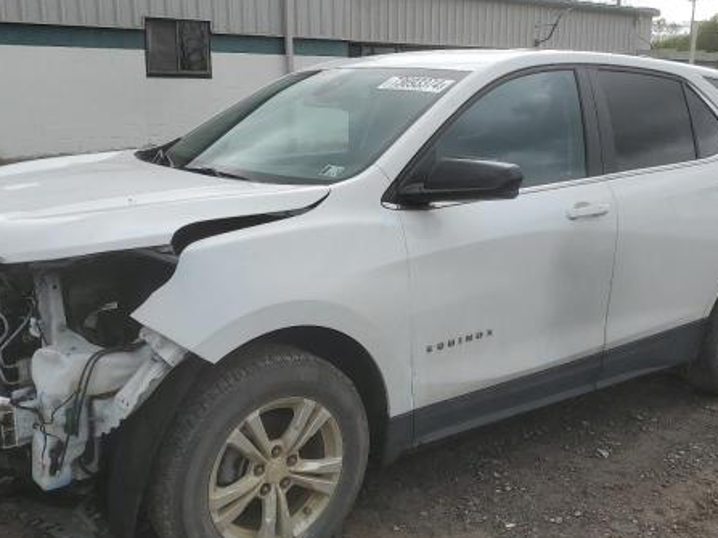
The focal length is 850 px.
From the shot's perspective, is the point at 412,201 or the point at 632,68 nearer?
the point at 412,201

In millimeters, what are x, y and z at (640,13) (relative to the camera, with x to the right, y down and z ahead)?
(8653, -7851, 26417)

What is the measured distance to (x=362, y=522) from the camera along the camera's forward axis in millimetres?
3296

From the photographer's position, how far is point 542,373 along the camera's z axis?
351cm

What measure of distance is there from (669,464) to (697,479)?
0.16 meters

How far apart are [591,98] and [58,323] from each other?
8.17 feet

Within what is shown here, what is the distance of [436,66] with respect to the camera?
359 centimetres

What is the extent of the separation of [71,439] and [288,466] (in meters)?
0.73

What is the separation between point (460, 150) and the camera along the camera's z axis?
3.30 m

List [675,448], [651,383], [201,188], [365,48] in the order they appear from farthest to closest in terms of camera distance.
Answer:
[365,48]
[651,383]
[675,448]
[201,188]

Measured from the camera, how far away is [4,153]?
13.3 metres

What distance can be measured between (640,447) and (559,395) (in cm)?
73

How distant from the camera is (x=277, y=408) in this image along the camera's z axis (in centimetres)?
280

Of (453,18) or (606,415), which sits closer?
(606,415)

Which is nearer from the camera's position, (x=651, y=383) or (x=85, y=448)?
(x=85, y=448)

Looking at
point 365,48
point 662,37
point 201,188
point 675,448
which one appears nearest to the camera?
point 201,188

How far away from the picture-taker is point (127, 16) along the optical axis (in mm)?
14157

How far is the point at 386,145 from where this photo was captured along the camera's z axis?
3155 mm

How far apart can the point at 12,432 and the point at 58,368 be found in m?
0.24

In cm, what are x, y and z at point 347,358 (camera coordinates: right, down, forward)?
(-4, 32, 300)

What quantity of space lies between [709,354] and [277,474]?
2660mm

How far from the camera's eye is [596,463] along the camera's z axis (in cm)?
387

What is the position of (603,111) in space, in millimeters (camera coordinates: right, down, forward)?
(1093, -704, 3824)
